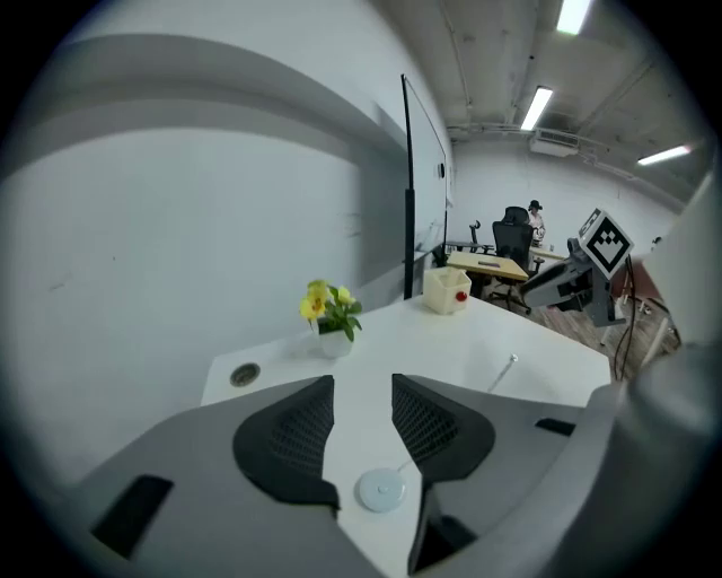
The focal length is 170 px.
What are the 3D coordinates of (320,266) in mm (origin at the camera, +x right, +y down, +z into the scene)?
(-174, -97, 724)

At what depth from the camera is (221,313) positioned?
41.0cm

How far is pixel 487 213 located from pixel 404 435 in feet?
15.206

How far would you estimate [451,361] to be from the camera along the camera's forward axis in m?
0.299

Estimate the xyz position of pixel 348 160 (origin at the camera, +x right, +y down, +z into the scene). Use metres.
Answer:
(-0.063, -0.638, 0.721)

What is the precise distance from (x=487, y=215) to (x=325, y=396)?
4.649m

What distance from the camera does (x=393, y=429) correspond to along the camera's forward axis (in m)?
0.193

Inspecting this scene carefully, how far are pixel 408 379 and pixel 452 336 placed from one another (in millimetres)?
341

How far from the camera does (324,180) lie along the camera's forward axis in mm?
640

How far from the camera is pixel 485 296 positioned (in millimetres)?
2261

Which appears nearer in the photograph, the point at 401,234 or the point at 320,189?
the point at 320,189

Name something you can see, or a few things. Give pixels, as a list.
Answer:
- tape measure [381,490]

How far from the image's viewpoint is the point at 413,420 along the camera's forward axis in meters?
0.076

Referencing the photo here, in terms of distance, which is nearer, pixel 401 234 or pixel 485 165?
pixel 401 234

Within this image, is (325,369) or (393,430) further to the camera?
(325,369)

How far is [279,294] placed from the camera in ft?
1.889

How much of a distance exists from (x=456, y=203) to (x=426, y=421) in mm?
4697

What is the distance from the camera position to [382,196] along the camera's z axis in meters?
1.045
